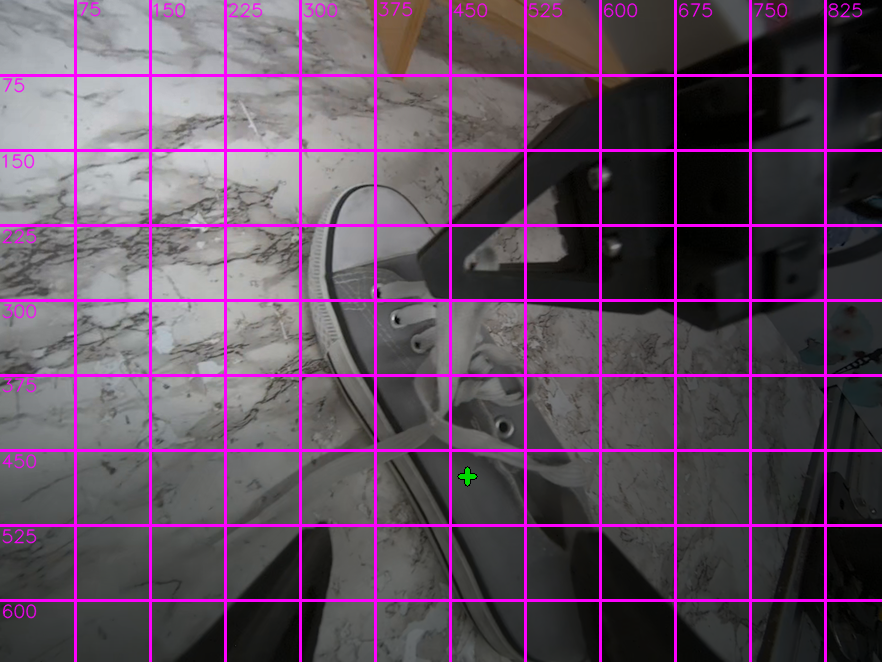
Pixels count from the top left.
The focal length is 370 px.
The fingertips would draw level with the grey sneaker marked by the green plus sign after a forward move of 70 mm.
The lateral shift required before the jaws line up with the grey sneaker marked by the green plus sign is 8 mm right.
